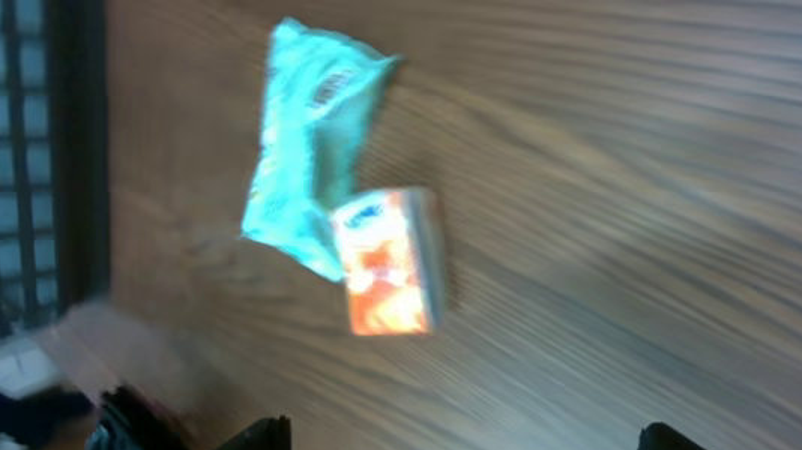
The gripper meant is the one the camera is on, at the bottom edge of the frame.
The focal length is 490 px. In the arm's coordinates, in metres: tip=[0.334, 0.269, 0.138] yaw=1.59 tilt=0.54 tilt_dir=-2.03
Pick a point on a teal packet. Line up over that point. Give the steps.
Teal packet: at (329, 74)
Going straight down, the gripper lands at: (617, 292)
Error right in the image ≈ -0.148 m
Error up in the image ≈ 0.103 m
Image right, in the arm's axes = (cos(yaw), sin(yaw)) = (cos(1.59), sin(1.59)) = (-0.019, 1.000)
Image up, in the arm's axes = (-sin(yaw), cos(yaw)) = (-1.000, -0.019)
Move = error right × image right + error up × image up = -0.148 × (-0.019, 1.000) + 0.103 × (-1.000, -0.019) = (-0.100, -0.150) m
New position = tip + move = (0.334, 0.269) + (-0.100, -0.150) = (0.234, 0.119) m
Length of the move = √((-0.100)² + (-0.150)²) = 0.180 m
Lined up to begin with (within 0.02 m)? 0.180 ≥ 0.02, so no
